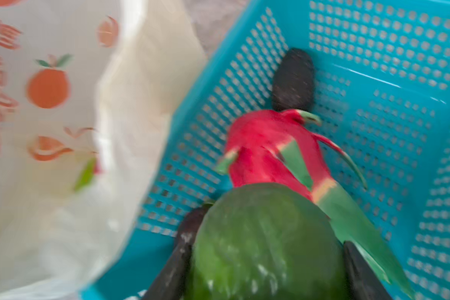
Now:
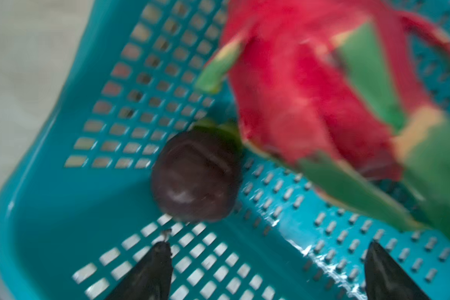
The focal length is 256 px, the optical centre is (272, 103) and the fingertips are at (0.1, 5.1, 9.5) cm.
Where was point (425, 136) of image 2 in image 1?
[326, 191]
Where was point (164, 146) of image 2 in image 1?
[183, 217]
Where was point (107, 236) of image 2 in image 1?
[141, 280]
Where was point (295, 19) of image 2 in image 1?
[261, 139]
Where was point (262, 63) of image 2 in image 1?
[247, 159]
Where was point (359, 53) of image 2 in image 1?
[290, 154]
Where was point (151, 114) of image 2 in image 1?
[177, 195]
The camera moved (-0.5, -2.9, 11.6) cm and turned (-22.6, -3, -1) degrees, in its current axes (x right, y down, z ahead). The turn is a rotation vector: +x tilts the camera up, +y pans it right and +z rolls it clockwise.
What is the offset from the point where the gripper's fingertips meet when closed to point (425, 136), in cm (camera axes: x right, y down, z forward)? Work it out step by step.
In image 1: (326, 191)
Lens distortion: small
With the camera's turn undone = (326, 191) rotated by (22.6, 3, 1) degrees = (336, 88)
Disparity in x = 336 - 425 = -89 px
Pixels from centre = 336 - 272 = 64 px
Depth = (focal length × move right - pixels from centre × move ahead) / disparity = (256 × (-0.5) - 64 × 11.6) / (-89) = (-128 - 742.4) / (-89) = -870.4 / (-89) = 9.8 cm
Right of the camera ≈ 5.8 cm
Down from the camera ≈ 1.1 cm
Offset = (right, down, depth) - fingertips = (5.8, 1.1, 9.8) - (0.1, 5.1, 9.5) = (5.7, -4.0, 0.3) cm
Between the fingers? no
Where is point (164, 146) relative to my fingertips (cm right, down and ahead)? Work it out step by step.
In image 1: (183, 217)
Lens distortion: small
With the camera's turn undone = (183, 217) rotated by (22.6, 3, 1) degrees = (204, 107)
Disparity in x = 204 - 164 = 40 px
Pixels from centre = 204 - 272 = -68 px
Depth = (focal length × move right - pixels from centre × move ahead) / disparity = (256 × (-0.5) - (-68) × 11.6) / 40 = (-128 - (-788.8)) / 40 = 660.8 / 40 = 16.5 cm
Right of the camera ≈ -6.9 cm
Down from the camera ≈ 2.5 cm
Offset = (right, down, depth) - fingertips = (-6.9, 2.5, 16.5) - (0.1, 5.1, 9.5) = (-7.0, -2.6, 7.0) cm
Between the fingers? no
